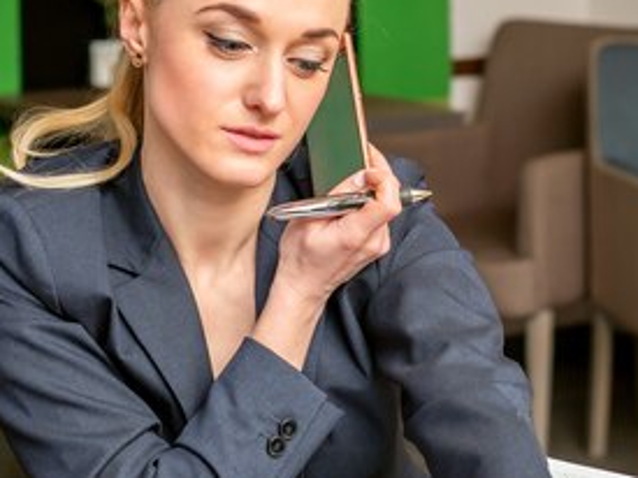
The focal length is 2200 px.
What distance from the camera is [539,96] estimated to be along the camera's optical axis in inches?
223

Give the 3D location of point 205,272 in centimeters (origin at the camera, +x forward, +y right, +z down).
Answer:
(206, -11, 3)

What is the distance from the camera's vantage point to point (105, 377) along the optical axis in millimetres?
1941

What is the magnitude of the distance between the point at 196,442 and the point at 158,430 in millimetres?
106

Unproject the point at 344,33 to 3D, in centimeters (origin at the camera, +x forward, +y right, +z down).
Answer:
(198, 2, -18)

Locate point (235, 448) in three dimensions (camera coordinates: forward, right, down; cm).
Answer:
(188, -7, 18)

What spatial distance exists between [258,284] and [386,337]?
0.43 ft

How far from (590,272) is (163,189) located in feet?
10.5

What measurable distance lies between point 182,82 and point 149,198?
0.51ft

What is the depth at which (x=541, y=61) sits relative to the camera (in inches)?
224

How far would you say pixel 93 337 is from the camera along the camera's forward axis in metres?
2.01

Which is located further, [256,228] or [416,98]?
[416,98]

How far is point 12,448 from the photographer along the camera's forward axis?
1.97 metres

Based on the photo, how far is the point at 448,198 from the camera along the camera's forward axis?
5499mm

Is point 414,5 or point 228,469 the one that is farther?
point 414,5

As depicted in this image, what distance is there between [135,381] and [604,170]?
3.13 metres

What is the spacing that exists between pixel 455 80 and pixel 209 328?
158 inches

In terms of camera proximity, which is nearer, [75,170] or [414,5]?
[75,170]

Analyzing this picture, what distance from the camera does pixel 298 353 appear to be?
76.7 inches

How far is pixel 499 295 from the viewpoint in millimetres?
5004

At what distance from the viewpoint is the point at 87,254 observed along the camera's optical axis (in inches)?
79.0
